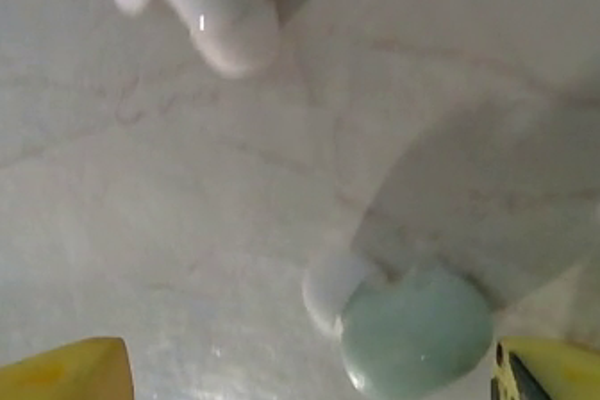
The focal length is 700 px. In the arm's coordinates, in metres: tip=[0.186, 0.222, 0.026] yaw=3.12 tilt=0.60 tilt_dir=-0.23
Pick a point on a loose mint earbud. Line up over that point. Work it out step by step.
Loose mint earbud: pixel (415, 334)
Where the gripper would land: (349, 333)
Error right in the picture ≈ 0.009 m
Error up in the picture ≈ 0.003 m
Picture right, in the arm's axes = (cos(yaw), sin(yaw)) = (cos(3.12), sin(3.12)) = (-1.000, 0.022)
Picture up, in the arm's axes = (-sin(yaw), cos(yaw)) = (-0.022, -1.000)
Move = error right × picture right + error up × picture up = 0.009 × (-1.000, 0.022) + 0.003 × (-0.022, -1.000) = (-0.009, -0.003) m
Target = tip + move = (0.186, 0.222) + (-0.009, -0.003) = (0.177, 0.219) m
Length of the move = √((-0.009)² + (-0.003)²) = 0.009 m
Lined up to begin with (within 0.02 m)? 0.009 < 0.02, so yes
